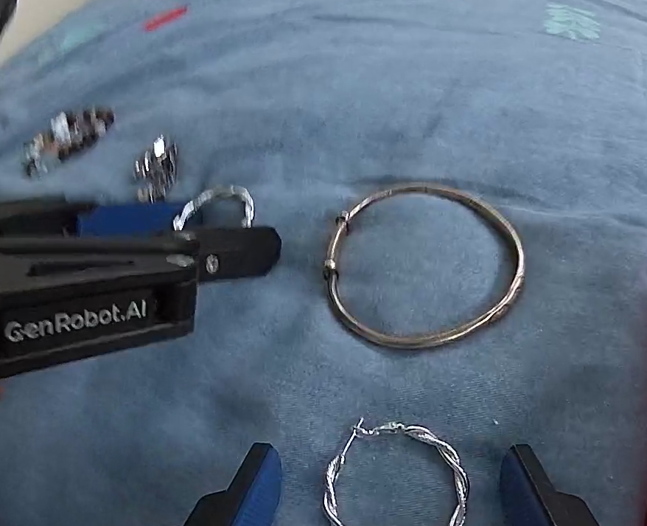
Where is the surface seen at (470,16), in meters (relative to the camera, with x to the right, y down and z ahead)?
(0.099, -0.186, 0.288)

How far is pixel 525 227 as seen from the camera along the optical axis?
152mm

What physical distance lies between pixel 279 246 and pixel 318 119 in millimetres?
77

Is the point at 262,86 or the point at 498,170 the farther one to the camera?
the point at 262,86

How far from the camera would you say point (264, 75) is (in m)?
0.246

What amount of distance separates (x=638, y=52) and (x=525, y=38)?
3.93 inches

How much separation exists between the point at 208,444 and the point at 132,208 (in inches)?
4.09

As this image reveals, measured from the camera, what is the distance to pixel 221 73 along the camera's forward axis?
0.855ft

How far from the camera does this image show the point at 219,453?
121 mm

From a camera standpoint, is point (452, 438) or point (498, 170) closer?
point (452, 438)

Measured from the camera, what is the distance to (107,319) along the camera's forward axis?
91 millimetres

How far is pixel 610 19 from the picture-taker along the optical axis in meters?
0.304

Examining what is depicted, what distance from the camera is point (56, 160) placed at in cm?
24.3

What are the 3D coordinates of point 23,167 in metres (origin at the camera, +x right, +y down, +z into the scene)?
(-0.200, -0.071, 0.250)

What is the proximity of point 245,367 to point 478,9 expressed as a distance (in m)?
0.314

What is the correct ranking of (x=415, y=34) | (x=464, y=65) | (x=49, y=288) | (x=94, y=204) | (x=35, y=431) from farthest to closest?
(x=415, y=34)
(x=464, y=65)
(x=94, y=204)
(x=35, y=431)
(x=49, y=288)

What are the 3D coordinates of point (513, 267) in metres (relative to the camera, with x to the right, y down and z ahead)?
(0.063, 0.000, 0.142)

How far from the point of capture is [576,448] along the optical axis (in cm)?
10.0

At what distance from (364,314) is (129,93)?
0.792 feet

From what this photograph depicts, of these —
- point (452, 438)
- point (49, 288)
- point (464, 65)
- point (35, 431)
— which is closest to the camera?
point (49, 288)

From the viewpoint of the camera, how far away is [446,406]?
0.116 metres

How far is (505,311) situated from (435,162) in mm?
75

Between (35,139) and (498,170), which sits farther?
(35,139)
